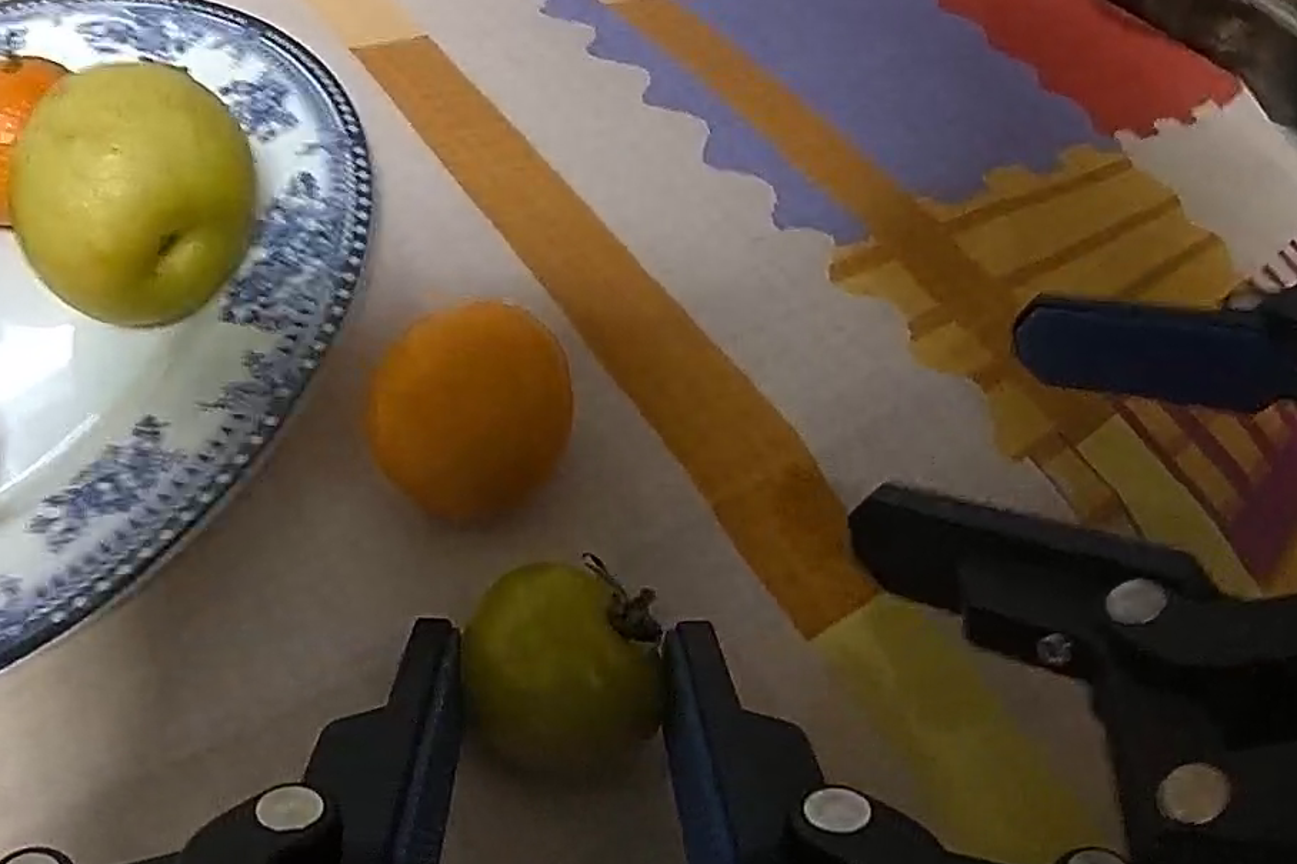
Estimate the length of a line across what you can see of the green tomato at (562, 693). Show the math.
Physical span ≈ 2.9 cm
Edge pixels: (559, 562), (565, 772)
Apparent span = √((565 − 559)² + (772 − 562)²) = 210 px
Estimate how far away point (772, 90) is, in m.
0.243
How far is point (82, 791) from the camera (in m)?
0.110
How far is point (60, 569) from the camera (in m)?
0.120
